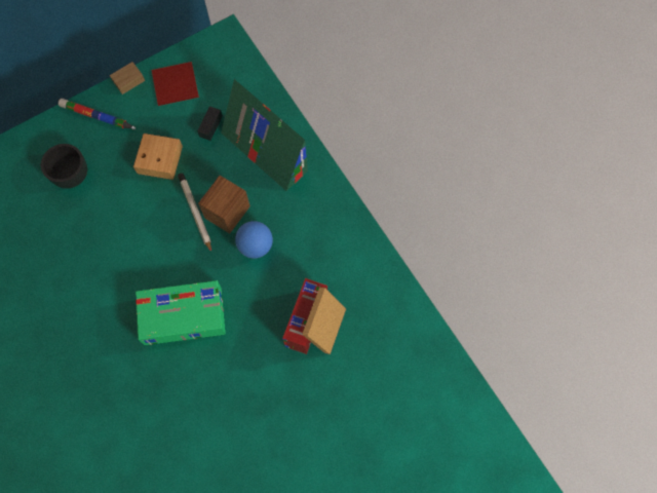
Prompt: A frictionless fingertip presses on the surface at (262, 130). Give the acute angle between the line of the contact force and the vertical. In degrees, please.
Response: 66

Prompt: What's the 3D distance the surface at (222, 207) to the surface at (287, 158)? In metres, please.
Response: 0.129

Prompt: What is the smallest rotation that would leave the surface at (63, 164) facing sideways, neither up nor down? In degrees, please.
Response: 89

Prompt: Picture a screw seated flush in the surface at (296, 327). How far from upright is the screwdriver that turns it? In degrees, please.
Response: 0

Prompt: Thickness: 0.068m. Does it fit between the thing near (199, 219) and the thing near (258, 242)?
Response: Nope.

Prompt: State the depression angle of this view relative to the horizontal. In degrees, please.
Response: 70

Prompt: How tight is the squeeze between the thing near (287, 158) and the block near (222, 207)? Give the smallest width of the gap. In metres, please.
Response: 0.058

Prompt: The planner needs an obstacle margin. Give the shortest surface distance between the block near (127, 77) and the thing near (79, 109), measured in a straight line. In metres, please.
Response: 0.046

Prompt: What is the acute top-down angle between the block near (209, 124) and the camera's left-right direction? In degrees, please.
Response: 69

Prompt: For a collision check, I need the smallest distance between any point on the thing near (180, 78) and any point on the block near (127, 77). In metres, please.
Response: 0.015

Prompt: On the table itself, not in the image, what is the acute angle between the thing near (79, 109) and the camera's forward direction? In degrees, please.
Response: 67

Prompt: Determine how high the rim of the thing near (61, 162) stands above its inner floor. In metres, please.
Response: 0.030

